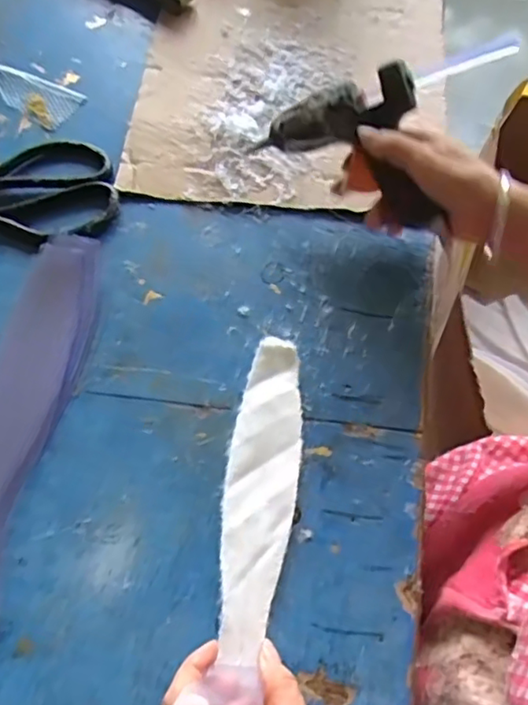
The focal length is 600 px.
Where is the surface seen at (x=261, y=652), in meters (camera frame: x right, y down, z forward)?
(0.002, 0.163, 0.328)

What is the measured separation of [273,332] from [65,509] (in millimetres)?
177

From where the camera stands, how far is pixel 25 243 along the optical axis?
0.481 m

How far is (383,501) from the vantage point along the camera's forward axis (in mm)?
378

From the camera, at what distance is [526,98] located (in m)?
0.865

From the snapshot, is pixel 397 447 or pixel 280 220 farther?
pixel 280 220

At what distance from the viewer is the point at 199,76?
562mm

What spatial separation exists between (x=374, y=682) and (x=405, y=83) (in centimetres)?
38.6

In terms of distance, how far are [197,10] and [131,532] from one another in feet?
1.666

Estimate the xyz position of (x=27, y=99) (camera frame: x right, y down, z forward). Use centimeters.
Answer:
(-20.1, -22.3, 55.8)

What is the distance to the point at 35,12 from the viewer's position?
611 millimetres

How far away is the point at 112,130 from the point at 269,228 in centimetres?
17.2

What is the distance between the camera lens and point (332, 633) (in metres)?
0.347

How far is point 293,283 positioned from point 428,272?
0.107m

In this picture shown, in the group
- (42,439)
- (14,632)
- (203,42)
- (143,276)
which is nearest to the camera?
(14,632)

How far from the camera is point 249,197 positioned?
1.605ft

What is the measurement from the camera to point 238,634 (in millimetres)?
349

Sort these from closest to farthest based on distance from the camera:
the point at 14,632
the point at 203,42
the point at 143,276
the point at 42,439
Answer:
the point at 14,632
the point at 42,439
the point at 143,276
the point at 203,42

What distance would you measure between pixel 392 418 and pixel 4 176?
36.1 cm

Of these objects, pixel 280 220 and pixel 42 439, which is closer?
pixel 42 439

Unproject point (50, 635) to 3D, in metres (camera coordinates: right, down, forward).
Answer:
(-0.117, 0.161, 0.360)

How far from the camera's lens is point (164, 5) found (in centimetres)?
60.0

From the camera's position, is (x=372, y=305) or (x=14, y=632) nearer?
(x=14, y=632)
